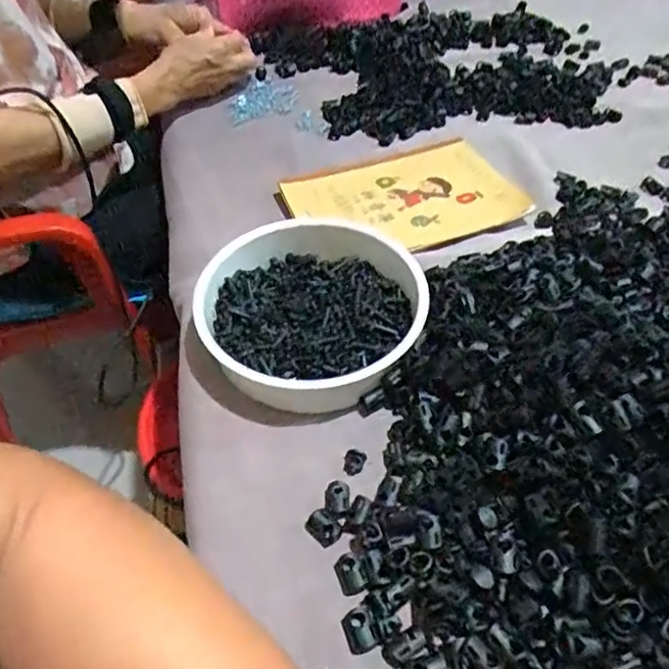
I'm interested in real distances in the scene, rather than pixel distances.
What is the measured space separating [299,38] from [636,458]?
678mm

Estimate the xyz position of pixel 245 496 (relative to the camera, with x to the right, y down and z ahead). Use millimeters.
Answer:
(-56, 101, 372)

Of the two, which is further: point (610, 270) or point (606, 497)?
point (610, 270)

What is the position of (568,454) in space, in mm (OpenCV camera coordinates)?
(129, 66, 335)

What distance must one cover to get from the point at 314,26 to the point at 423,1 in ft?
0.586

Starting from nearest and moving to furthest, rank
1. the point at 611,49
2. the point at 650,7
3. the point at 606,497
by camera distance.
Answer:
1. the point at 606,497
2. the point at 611,49
3. the point at 650,7

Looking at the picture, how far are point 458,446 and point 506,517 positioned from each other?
5.1cm

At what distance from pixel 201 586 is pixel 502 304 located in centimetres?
27.4

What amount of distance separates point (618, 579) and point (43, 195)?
0.647 meters

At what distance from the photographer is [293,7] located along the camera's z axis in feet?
2.569

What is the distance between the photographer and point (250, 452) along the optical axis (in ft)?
1.283

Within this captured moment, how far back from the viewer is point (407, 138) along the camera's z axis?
0.659 m

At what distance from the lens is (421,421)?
1.240ft

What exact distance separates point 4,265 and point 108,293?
0.123m

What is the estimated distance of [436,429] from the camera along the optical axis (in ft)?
1.221

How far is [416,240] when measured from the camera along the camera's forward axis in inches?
20.75

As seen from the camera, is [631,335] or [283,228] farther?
[283,228]

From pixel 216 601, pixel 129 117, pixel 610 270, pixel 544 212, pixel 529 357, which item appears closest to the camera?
pixel 216 601

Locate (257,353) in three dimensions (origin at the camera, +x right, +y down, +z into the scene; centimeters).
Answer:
(-5.4, 1.4, 41.9)

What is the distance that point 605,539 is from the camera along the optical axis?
0.999 feet

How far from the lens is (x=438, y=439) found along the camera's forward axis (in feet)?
1.214

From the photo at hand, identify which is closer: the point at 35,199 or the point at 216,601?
the point at 216,601

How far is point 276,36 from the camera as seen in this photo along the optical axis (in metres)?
0.771
